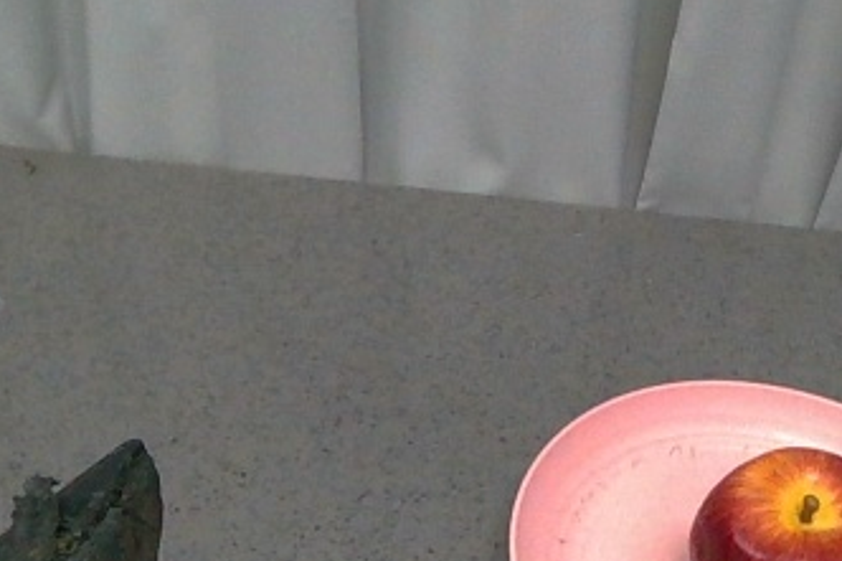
Prompt: Viewed in portrait after an anticlockwise quarter-turn, does the apple lie toward the bottom or top?
Response: top

Prompt: Gust hitting the apple on its centre-facing side: would it move right or left in the photo?
Response: right

